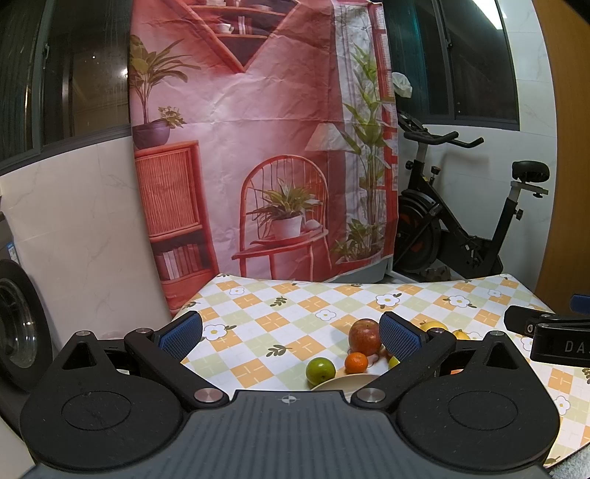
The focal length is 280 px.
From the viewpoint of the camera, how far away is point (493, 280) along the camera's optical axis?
0.613 m

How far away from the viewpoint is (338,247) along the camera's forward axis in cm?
127.4

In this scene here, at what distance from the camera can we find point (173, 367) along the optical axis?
7.1 cm

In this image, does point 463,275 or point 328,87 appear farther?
point 463,275

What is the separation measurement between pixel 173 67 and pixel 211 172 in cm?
38.8

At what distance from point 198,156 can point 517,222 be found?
1570 mm

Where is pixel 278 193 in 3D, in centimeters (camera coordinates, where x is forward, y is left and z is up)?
(102.7, 3.9, 21.0)

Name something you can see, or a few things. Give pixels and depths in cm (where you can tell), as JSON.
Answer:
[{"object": "plate", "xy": [347, 381], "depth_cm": 35.9}, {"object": "green fruit", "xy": [320, 370], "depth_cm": 37.1}, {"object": "red apple", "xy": [365, 336], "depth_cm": 41.7}, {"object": "washing machine door", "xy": [18, 324]}]

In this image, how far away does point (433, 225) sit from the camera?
1339 millimetres

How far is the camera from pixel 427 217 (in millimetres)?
1336

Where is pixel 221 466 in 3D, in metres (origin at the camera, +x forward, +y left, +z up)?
(0.036, 0.012, -0.038)

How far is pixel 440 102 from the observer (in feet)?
4.729

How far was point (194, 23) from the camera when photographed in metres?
0.656

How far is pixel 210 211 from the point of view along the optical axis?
0.901m

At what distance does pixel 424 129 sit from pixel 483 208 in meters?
0.561

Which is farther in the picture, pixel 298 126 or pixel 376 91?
pixel 376 91

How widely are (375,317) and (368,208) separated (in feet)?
2.850

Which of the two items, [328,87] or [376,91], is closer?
[328,87]
